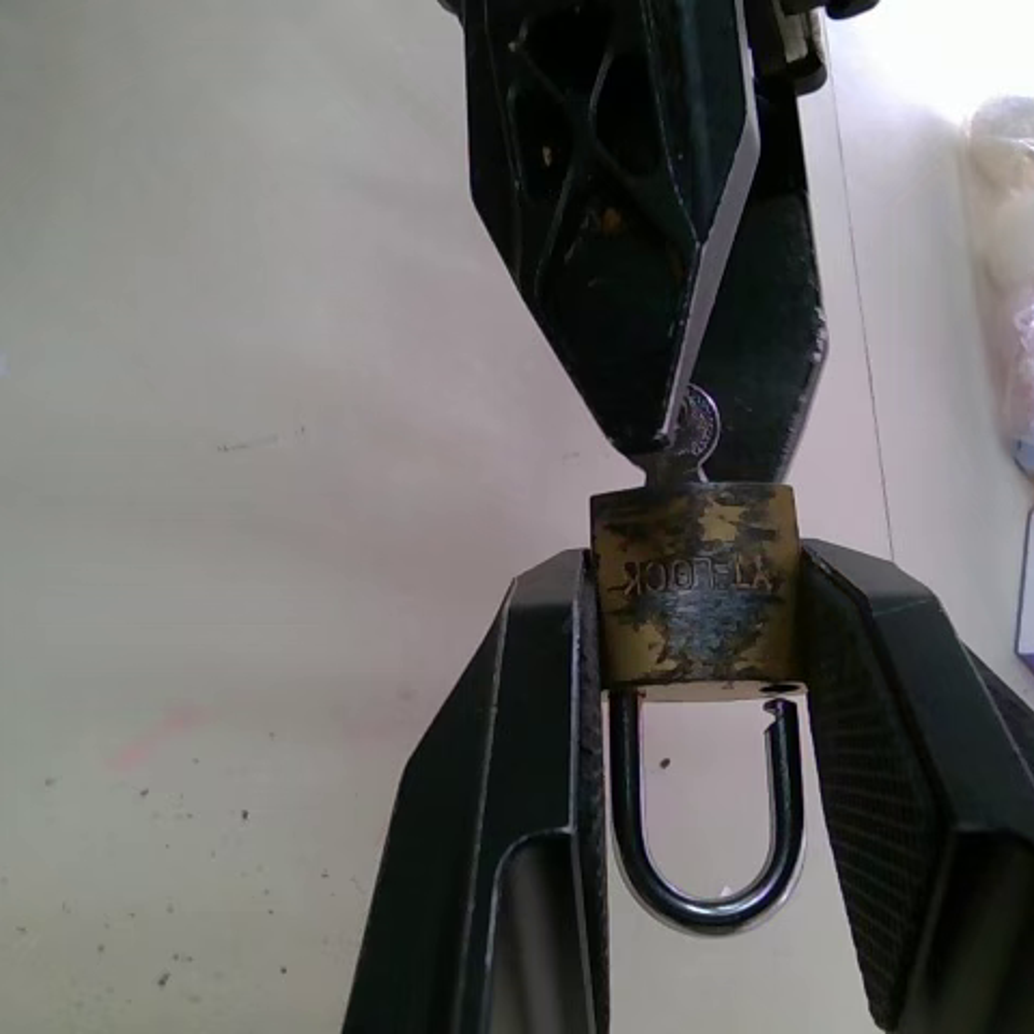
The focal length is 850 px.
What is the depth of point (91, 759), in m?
0.151
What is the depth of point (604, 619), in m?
0.094
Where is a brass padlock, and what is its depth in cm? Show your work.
Pixel: (694, 595)
Edge pixels: (693, 485), (702, 679)
Apparent span = sqrt((702 - 693)^2 + (679 - 485)^2) = 194 px
True span ≈ 2.1 cm
Depth = focal length * true span / apparent span = 850 * 2.1 / 194 = 9.2 cm
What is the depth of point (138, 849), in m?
0.151
